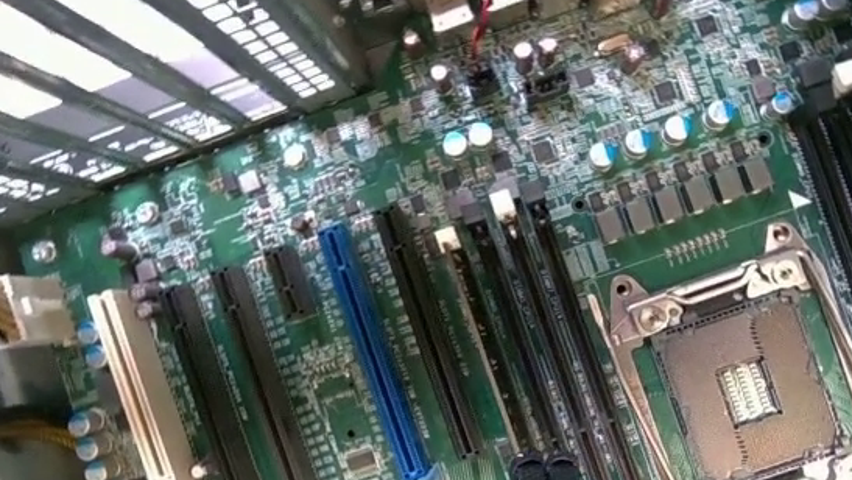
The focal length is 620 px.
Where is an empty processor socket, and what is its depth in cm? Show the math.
Position in the image: (753, 393)
Endpoints: (720, 314), (775, 475)
Apparent size = sqrt((775 - 720)**2 + (475 - 314)**2) = 170 px
Physical size ~ 5.7 cm
Depth = focal length * physical size / apparent size = 620 * 5.7 / 170 = 20.8 cm
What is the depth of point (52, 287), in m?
0.217
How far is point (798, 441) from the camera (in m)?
0.205
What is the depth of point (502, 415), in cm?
21.3
